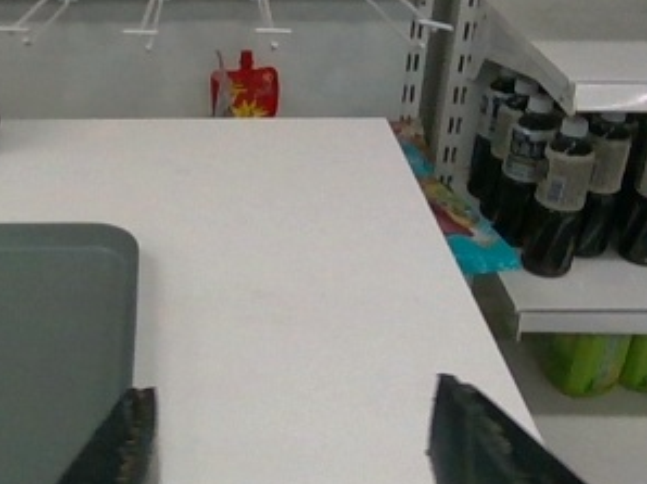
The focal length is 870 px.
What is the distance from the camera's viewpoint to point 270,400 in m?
0.48

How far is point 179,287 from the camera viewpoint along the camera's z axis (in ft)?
1.85

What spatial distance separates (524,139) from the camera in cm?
115.2

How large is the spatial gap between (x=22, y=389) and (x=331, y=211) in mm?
282

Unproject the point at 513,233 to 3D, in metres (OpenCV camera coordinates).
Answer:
(0.246, -0.012, 1.193)

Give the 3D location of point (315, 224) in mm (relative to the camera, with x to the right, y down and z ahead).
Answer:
(-7, -13, 647)

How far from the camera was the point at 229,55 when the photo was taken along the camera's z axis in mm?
1223

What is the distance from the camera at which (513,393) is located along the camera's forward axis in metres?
0.51

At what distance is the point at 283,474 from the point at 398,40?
3.028 ft

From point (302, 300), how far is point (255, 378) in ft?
0.28

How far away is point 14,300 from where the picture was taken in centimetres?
53.1

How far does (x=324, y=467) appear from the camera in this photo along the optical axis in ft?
1.46

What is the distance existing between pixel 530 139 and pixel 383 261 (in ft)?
1.94

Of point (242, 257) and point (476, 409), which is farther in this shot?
point (242, 257)

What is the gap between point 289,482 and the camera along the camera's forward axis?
1.422ft

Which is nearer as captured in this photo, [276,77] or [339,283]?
[339,283]

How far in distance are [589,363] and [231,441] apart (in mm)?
977

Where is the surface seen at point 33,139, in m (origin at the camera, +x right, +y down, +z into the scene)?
(-0.249, -0.088, 0.727)

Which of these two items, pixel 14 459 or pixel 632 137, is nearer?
pixel 14 459

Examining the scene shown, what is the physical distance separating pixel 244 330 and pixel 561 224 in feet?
2.29

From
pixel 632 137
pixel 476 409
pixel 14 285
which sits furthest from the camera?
pixel 632 137

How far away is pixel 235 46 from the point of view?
121.8 cm

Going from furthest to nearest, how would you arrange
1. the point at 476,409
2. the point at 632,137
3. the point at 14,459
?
the point at 632,137 > the point at 14,459 > the point at 476,409
